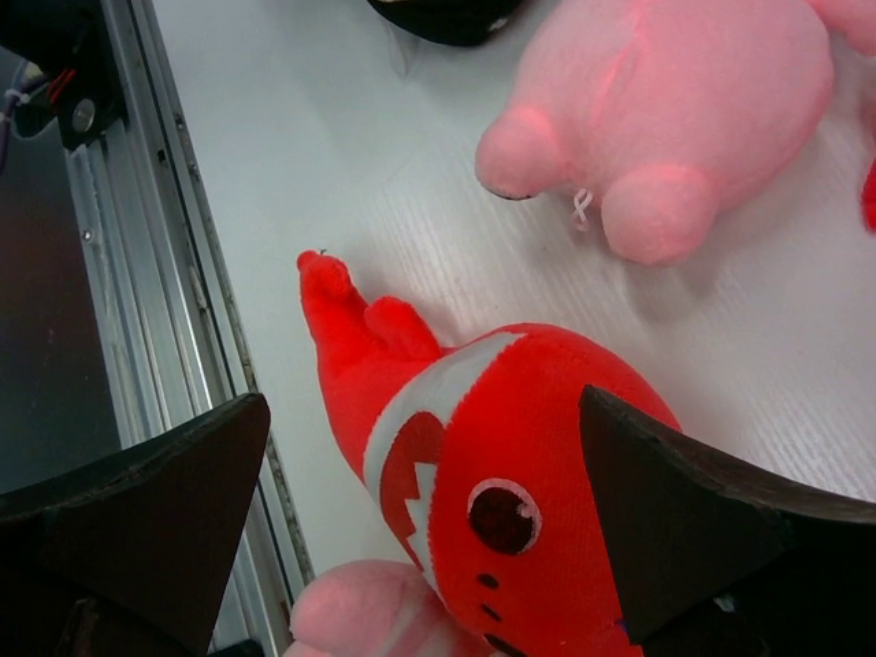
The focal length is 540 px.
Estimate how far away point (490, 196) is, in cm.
28.4
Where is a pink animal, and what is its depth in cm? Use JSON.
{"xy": [664, 108], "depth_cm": 17.9}
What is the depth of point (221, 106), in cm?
38.6
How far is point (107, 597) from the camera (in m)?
0.08
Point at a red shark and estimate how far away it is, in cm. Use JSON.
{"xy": [460, 438], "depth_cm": 17.0}
